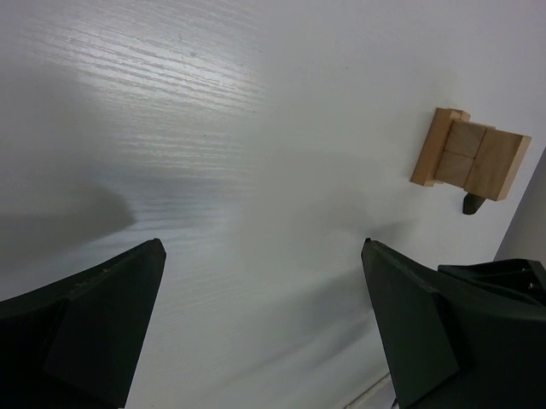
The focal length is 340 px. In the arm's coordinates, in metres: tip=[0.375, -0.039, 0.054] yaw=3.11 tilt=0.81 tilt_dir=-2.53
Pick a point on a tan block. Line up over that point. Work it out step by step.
Tan block: at (501, 151)
Where the gripper would land: (206, 211)
Offset right in the picture ≈ 0.255 m
Offset up in the picture ≈ 0.001 m
Picture right, in the arm's axes = (cos(yaw), sin(yaw)) = (cos(3.11), sin(3.11)) = (-1.000, 0.032)
Picture up, in the arm's axes = (-sin(yaw), cos(yaw)) = (-0.032, -1.000)
Move = offset right × picture right + offset up × picture up = 0.255 × (-1.000, 0.032) + 0.001 × (-0.032, -1.000) = (-0.255, 0.007) m
Target = tip + move = (0.375, -0.039) + (-0.255, 0.007) = (0.120, -0.032) m
Length of the move = √((-0.255)² + 0.007²) = 0.255 m
Lined up already (within 0.02 m)? 0.255 ≥ 0.02, so no
